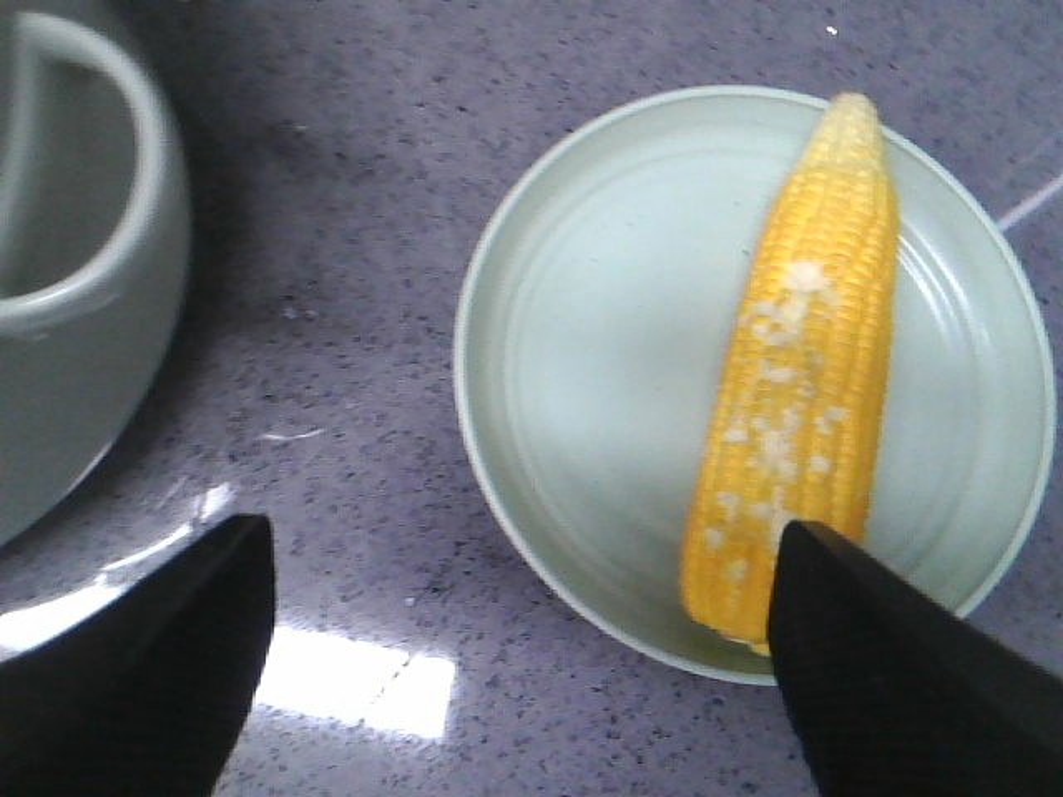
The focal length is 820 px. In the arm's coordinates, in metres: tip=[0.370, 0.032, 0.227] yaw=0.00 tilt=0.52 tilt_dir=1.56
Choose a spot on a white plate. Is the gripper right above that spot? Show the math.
White plate: at (610, 261)
Spot straight below the gripper: (522, 537)
Error right in the picture ~ 0.030 m
Error up in the picture ~ 0.098 m
Picture right, in the arm's axes = (cos(yaw), sin(yaw)) = (cos(0.00), sin(0.00)) = (1.000, 0.000)
Picture up, in the arm's axes = (-sin(yaw), cos(yaw)) = (0.000, 1.000)
Move = error right * picture right + error up * picture up = 0.030 * (1.000, 0.000) + 0.098 * (0.000, 1.000) = (0.030, 0.098) m
Goal = tip + move = (0.370, 0.032) + (0.030, 0.098) = (0.400, 0.130) m
Distance to move = sqrt(0.030**2 + 0.098**2) = 0.102 m
Lined up (within 0.02 m)? 0.102 >= 0.02, so no
